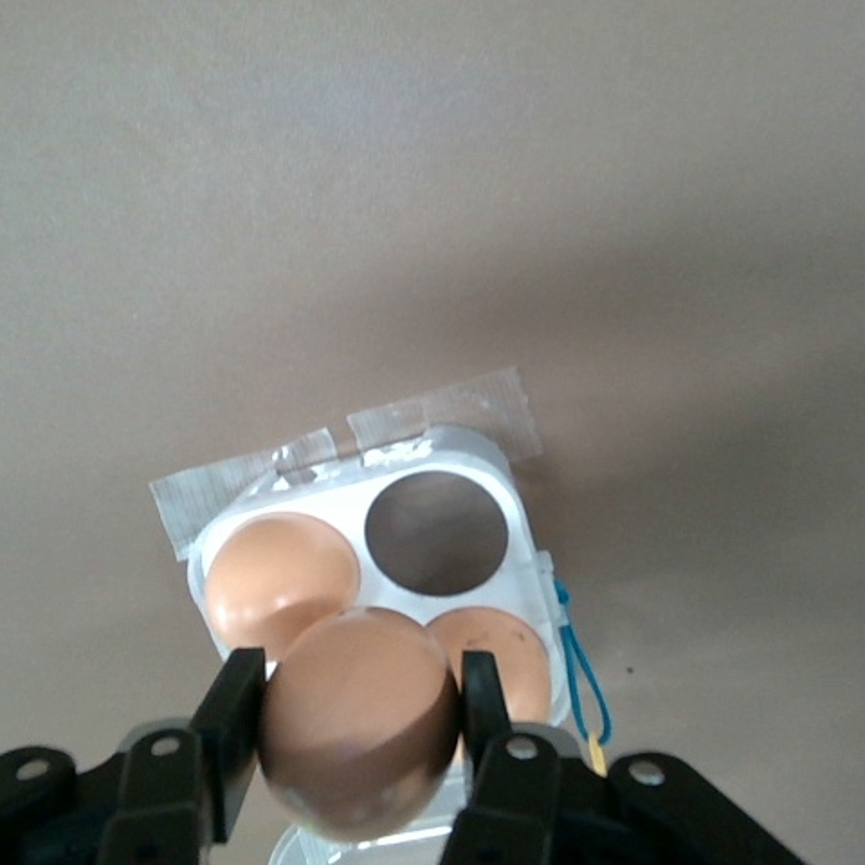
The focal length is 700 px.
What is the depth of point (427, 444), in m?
0.21
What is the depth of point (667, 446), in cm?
22.1
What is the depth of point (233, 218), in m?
0.21
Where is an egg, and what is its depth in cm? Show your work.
Position in the image: (357, 718)
Opposite edges: (308, 824), (411, 618)
Apparent span = √((411 - 308)² + (824 - 618)²) = 230 px
Real span ≈ 4.6 cm
Depth = focal length · real span / apparent span = 700 · 4.6 / 230 = 14.0 cm
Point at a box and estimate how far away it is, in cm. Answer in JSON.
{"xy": [372, 523], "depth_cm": 20.7}
